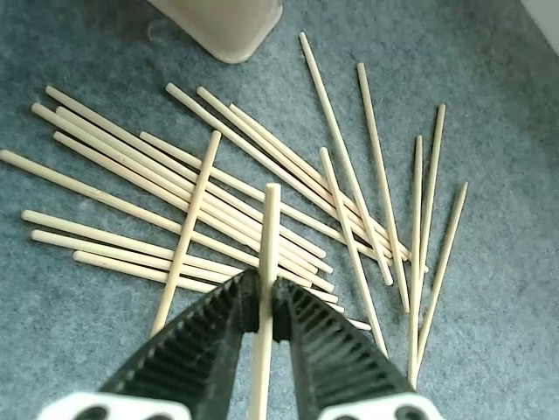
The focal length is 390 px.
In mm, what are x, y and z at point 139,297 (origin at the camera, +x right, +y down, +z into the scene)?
(-86, 49, 226)

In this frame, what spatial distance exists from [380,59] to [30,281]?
0.935ft

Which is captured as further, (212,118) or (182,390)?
(212,118)

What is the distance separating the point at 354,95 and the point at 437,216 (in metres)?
0.117

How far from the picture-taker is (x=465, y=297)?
31.9 cm

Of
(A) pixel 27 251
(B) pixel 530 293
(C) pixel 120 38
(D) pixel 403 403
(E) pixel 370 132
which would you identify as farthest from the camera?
(B) pixel 530 293

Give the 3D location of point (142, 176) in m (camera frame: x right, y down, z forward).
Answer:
(-0.086, -0.020, 0.232)

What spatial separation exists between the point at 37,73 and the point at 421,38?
0.947 feet

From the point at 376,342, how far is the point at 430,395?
0.215 ft

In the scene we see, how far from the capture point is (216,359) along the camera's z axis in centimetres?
9.0

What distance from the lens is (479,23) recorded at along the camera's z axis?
37.0 cm

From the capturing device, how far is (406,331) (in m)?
0.294

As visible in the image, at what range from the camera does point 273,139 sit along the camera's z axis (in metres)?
0.266

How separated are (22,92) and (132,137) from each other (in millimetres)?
61

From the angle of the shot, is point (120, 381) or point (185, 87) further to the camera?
point (185, 87)

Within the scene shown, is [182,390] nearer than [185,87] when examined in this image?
Yes

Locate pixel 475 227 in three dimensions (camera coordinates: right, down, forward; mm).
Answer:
(157, 14, 334)

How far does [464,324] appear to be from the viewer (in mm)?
315

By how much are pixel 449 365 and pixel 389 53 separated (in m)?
0.251

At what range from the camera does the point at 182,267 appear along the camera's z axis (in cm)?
23.3

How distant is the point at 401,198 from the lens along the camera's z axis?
0.308 m

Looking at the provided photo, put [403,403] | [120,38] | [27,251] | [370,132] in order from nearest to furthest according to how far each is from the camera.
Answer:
[403,403]
[27,251]
[120,38]
[370,132]

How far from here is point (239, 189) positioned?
0.254m
